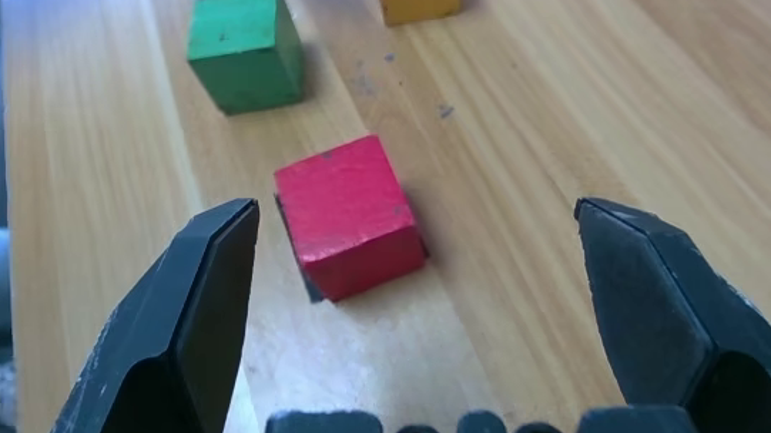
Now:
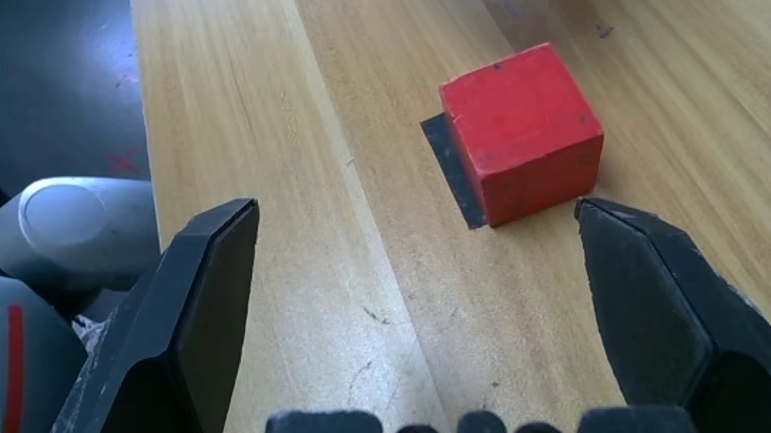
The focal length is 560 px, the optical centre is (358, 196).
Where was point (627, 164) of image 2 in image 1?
[456, 240]
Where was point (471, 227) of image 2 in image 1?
[312, 301]
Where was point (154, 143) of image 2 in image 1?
[15, 209]
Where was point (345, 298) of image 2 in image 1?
hidden
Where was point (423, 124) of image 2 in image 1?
[277, 197]
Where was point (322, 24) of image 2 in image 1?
[191, 92]
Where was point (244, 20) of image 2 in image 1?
[115, 84]
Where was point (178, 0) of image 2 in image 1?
[52, 60]
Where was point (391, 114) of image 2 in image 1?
[248, 186]
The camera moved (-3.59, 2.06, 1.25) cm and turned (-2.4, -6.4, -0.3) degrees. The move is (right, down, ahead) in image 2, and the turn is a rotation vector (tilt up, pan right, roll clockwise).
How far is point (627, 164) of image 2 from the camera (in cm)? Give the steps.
In image 1: (456, 240)
Lens distortion: small
With the camera's turn undone = (456, 240) rotated by (2.4, 6.4, 0.3) degrees = (522, 218)
Parallax in x = 522 - 627 = -105 px
Pixels from centre = 522 - 358 = 164 px
Depth = (focal length * move right - pixels from centre * move ahead) / parallax = (560 * (-3.59) - 164 * 1.25) / (-105) = (-2010.4 - 205) / (-105) = -2215.4 / (-105) = 21.1 cm
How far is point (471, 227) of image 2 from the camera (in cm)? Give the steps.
In image 1: (312, 301)
Lens distortion: small
With the camera's turn undone = (312, 301) rotated by (2.4, 6.4, 0.3) degrees = (374, 277)
Parallax in x = 374 - 471 = -97 px
Pixels from centre = 374 - 358 = 16 px
Depth = (focal length * move right - pixels from centre * move ahead) / parallax = (560 * (-3.59) - 16 * 1.25) / (-97) = (-2010.4 - 20) / (-97) = -2030.4 / (-97) = 20.9 cm
